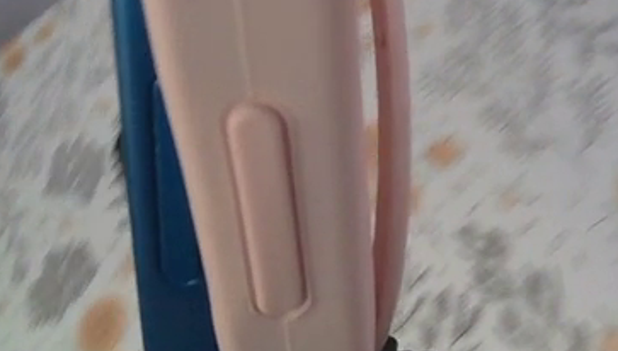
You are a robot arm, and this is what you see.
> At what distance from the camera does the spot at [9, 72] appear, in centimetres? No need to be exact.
67 cm
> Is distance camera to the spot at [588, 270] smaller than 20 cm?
No
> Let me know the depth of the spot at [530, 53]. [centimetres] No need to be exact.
40 cm
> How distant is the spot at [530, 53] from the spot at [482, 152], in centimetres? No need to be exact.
6 cm
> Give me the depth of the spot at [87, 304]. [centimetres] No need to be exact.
49 cm
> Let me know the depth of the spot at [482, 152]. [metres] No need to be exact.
0.39 m
